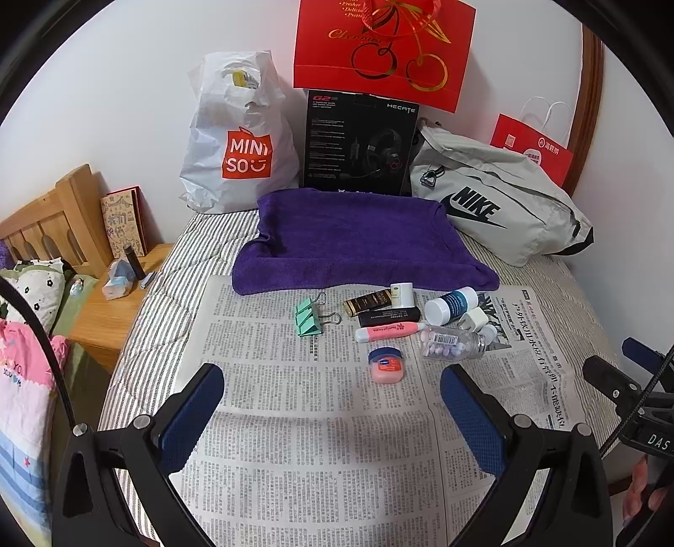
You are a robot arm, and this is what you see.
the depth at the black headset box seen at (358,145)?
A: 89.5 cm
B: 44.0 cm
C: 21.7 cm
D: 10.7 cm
B
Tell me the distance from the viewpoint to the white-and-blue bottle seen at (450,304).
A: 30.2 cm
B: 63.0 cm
A
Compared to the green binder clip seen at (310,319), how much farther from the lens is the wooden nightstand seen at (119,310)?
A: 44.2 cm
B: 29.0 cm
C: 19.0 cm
C
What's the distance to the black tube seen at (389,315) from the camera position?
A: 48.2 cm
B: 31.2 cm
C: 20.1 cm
B
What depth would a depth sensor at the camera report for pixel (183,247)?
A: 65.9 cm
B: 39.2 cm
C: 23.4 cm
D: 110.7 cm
B
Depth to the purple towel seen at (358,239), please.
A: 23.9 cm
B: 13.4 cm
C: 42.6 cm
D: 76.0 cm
C
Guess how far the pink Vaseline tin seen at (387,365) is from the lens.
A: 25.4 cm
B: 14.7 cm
A
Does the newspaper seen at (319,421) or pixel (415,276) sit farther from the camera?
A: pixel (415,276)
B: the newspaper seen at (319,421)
A
